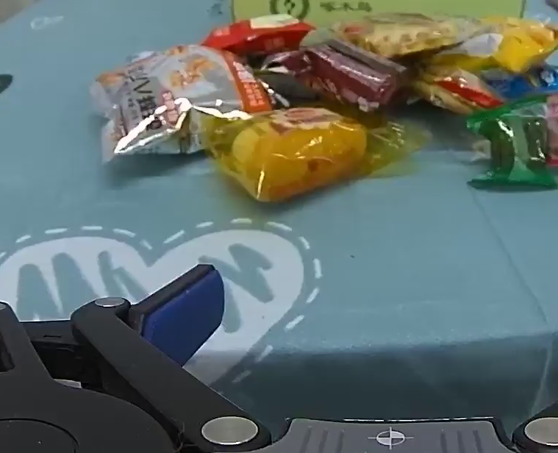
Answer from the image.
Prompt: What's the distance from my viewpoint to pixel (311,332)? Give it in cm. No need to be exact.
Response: Around 22 cm

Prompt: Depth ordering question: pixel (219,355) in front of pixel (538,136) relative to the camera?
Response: Yes

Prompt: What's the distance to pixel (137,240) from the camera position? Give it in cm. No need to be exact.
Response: Around 27 cm

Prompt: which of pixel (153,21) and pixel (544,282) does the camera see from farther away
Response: Pixel (153,21)

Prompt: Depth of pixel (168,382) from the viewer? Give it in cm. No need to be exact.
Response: Around 8 cm

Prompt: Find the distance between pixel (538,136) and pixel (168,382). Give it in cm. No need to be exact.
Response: Around 27 cm

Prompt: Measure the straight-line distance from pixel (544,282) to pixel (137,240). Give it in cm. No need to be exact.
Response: Around 20 cm

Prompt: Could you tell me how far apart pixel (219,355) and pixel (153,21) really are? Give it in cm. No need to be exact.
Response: Around 46 cm

